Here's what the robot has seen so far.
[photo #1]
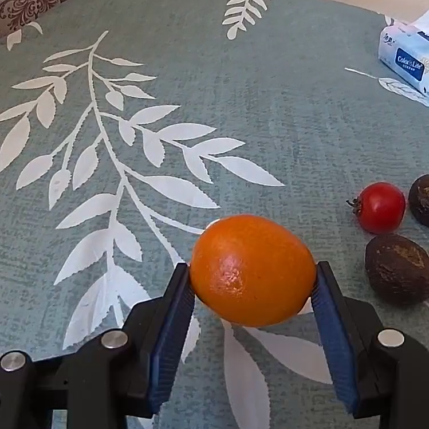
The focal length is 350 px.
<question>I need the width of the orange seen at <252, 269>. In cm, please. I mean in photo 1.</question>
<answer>4.0</answer>
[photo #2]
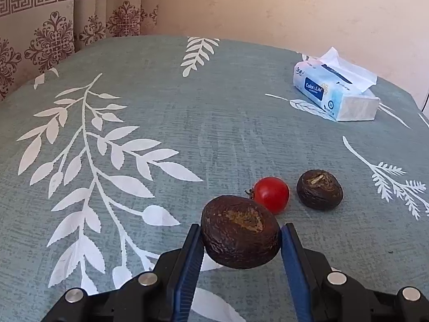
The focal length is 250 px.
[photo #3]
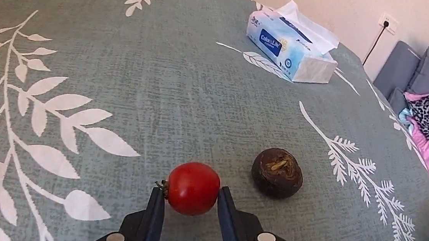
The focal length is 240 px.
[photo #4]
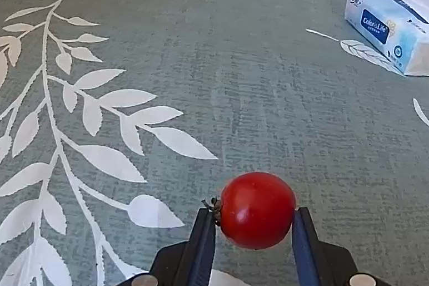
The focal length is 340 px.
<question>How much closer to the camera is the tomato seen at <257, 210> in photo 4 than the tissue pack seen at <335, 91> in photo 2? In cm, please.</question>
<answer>21.1</answer>
